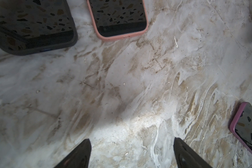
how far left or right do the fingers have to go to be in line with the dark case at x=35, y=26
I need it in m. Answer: Left 0.104 m.
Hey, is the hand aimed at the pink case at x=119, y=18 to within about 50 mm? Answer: No.
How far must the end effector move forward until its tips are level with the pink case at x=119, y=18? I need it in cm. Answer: About 9.0 cm.
